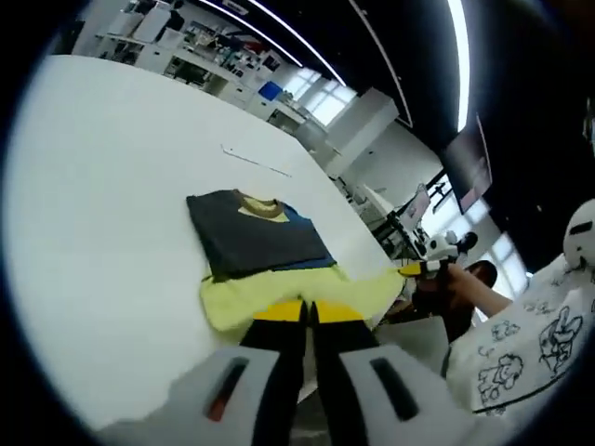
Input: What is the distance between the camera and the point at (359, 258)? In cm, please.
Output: The depth is 64.9cm.
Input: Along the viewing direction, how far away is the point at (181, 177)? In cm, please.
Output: 32.0cm from the camera.
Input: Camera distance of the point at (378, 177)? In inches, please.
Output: Close to 201.2in.
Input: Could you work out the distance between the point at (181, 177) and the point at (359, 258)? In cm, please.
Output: The distance is about 58.0cm.
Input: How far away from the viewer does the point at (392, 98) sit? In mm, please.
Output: I'd say 3994mm.
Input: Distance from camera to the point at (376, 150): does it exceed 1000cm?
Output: No
